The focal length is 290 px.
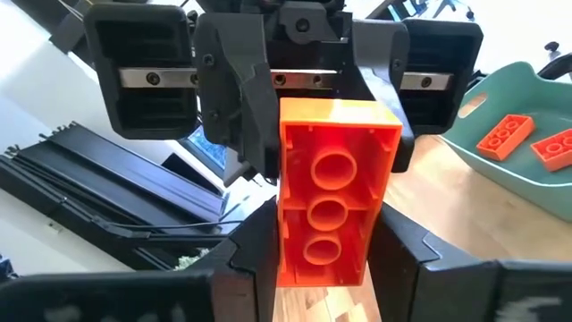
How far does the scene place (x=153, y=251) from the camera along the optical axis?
1.920 feet

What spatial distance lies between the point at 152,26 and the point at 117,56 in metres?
0.022

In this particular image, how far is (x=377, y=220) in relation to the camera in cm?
8.7

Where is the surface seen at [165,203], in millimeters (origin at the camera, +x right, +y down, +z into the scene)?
(-1175, 383, 2684)

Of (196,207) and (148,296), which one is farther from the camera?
(196,207)

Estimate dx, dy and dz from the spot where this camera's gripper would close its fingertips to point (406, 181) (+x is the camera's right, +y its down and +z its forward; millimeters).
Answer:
(180, 13, 376)

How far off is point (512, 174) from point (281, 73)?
266 millimetres

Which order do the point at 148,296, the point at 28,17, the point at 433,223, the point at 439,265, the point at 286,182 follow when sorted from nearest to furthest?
the point at 148,296, the point at 439,265, the point at 286,182, the point at 433,223, the point at 28,17

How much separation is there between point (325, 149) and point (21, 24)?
3.822 metres

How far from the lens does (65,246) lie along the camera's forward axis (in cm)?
223.1

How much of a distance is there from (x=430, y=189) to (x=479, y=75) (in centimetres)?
23.8

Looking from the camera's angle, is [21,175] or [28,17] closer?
[21,175]

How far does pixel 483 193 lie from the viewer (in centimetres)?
37.3

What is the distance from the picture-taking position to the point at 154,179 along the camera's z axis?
2837mm

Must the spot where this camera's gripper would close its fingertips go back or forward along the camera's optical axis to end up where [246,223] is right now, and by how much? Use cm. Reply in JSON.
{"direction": "back", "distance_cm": 2.5}

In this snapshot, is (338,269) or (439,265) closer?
(439,265)

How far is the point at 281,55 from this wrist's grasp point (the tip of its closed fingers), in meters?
0.076

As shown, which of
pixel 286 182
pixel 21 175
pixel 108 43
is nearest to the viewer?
pixel 286 182

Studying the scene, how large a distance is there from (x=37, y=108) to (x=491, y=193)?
3622 millimetres

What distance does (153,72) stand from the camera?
0.139 meters

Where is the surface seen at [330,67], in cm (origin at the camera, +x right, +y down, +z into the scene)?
(1.8, -4.4, 13.4)

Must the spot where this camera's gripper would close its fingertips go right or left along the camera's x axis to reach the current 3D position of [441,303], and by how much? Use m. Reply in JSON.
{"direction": "right", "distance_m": 0.018}

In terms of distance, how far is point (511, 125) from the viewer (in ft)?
1.256

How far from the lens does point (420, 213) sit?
420 millimetres

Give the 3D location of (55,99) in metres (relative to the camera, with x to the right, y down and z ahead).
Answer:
(-2.300, -0.607, 2.787)

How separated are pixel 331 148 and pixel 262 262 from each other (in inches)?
1.38

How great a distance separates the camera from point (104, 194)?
2.344 meters
